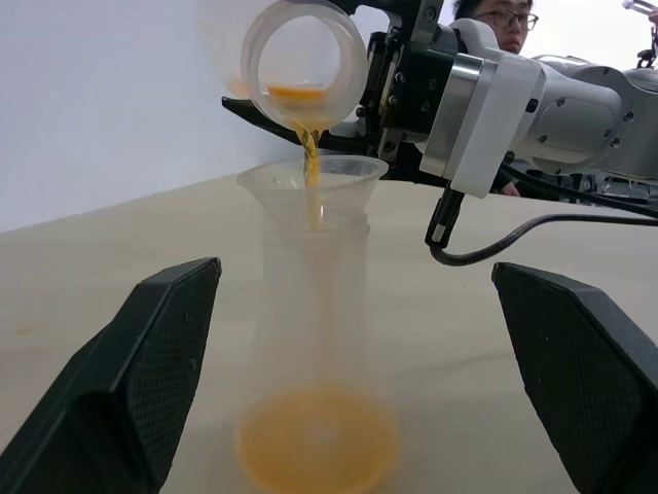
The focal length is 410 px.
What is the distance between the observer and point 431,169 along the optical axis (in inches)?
6.45

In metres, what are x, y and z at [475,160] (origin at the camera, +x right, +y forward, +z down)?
(0.055, 0.153, -0.033)

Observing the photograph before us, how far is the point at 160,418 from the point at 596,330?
0.073 m

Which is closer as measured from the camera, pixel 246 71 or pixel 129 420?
pixel 129 420

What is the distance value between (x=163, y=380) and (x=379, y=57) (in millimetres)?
171

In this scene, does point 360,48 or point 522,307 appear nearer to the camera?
point 522,307

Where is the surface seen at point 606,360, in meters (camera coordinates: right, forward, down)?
(0.043, 0.063, 0.018)

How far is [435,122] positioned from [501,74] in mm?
28

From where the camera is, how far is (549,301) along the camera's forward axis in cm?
7.9

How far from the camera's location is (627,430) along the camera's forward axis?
0.196ft

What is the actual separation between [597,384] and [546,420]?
19mm

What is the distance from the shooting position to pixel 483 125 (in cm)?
15.1

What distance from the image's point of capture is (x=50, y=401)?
0.180ft

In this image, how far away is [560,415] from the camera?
0.073m

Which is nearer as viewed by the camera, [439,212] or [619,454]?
[619,454]

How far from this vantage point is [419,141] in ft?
0.616

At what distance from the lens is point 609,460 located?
62 millimetres
